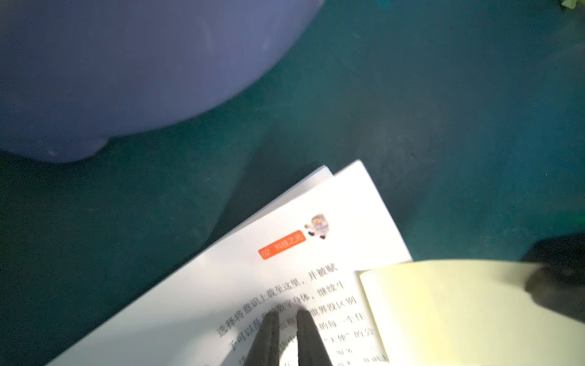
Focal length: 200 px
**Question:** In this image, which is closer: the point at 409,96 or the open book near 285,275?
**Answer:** The open book near 285,275 is in front.

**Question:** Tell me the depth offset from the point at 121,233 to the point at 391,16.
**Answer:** About 1.7 inches further away.

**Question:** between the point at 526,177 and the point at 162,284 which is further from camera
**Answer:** The point at 526,177 is further away.

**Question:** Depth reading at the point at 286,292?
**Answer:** The depth is 3.7 inches.

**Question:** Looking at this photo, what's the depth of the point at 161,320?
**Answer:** I'd estimate 3.2 inches.

